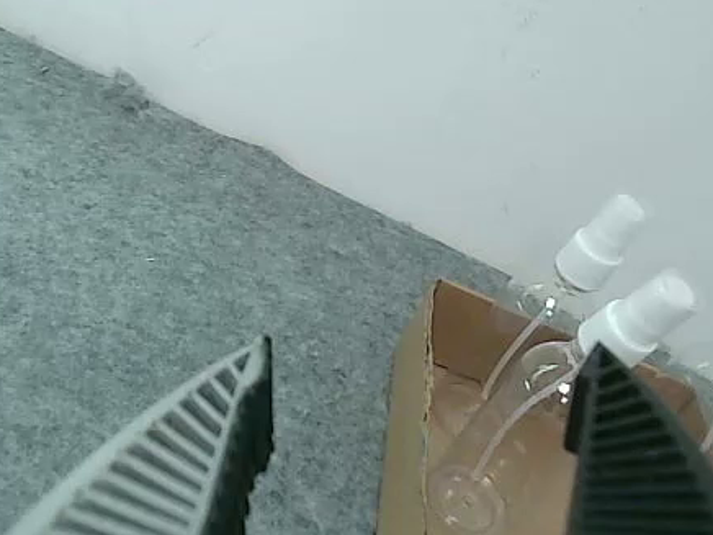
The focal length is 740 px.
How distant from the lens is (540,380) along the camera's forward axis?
288 mm

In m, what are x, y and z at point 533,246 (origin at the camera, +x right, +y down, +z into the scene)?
(0.122, -0.015, 0.507)

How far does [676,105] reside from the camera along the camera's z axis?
1.442 ft

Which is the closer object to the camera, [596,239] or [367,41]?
[596,239]

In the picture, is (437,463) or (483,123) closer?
(437,463)

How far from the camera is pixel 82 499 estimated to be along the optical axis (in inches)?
3.38

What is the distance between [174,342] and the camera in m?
0.348

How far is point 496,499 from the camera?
35.0cm

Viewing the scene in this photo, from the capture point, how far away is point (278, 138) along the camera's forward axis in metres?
0.501

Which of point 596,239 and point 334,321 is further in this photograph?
point 334,321

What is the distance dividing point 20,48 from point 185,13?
11.6cm

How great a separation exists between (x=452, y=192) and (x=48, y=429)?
30.1cm

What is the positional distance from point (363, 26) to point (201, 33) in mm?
106

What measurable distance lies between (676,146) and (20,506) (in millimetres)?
400

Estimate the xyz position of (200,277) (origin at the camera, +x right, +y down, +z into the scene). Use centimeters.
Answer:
(-8.2, 0.5, 38.9)

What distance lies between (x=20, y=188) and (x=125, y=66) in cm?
14.4

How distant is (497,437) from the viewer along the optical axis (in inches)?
12.74

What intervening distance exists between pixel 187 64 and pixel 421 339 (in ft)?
0.849

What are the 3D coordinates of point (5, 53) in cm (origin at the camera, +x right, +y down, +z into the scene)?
(-22.6, -13.8, 47.5)

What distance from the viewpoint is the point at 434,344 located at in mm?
399

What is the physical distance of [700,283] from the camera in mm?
497
